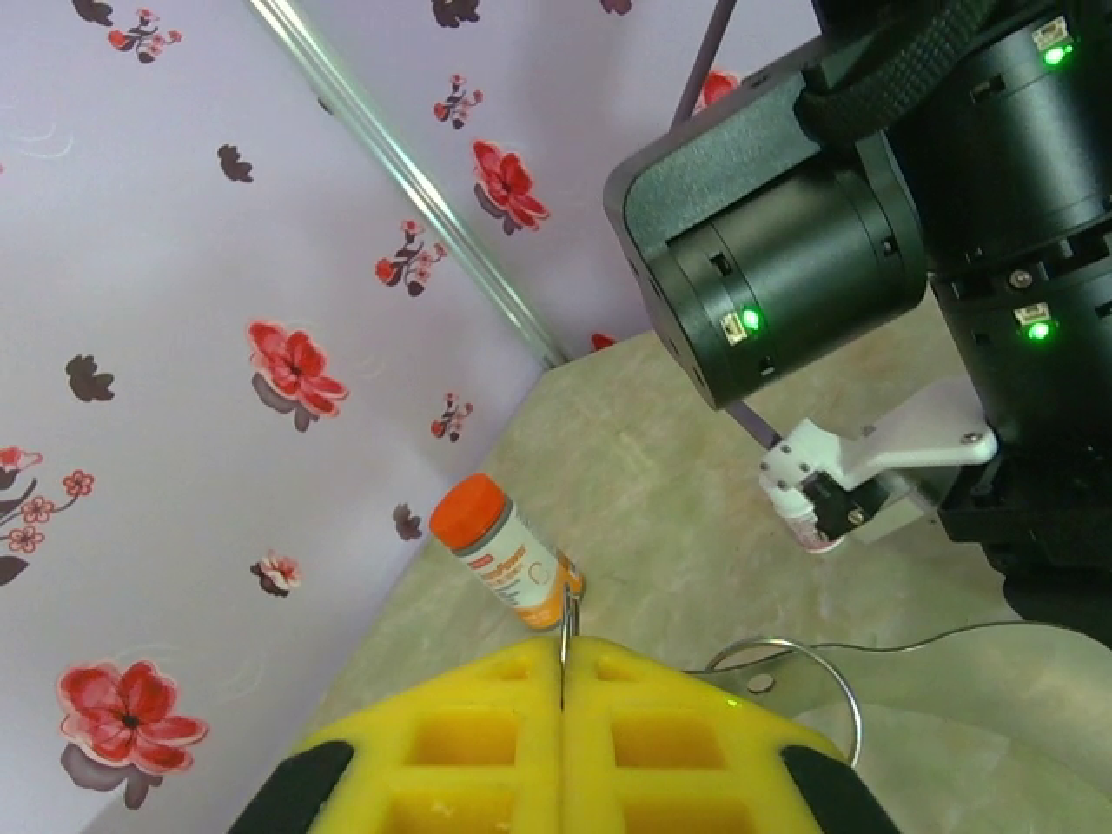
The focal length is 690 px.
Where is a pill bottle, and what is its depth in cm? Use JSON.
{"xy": [506, 553], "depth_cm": 43.8}
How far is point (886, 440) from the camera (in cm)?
23.1
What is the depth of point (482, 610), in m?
0.54
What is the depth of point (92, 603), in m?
0.53
